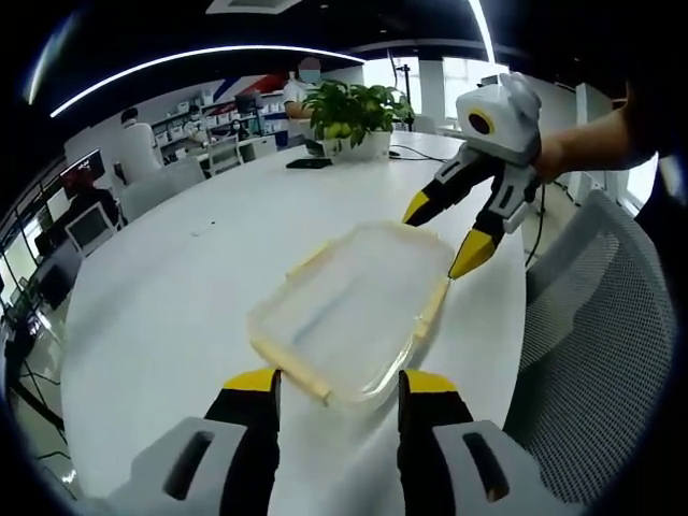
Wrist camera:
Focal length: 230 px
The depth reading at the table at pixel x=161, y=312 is 9.8 inches.
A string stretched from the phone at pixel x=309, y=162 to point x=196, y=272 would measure 23.4 inches.
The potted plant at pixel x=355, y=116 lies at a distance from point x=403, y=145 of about 18.3 inches.
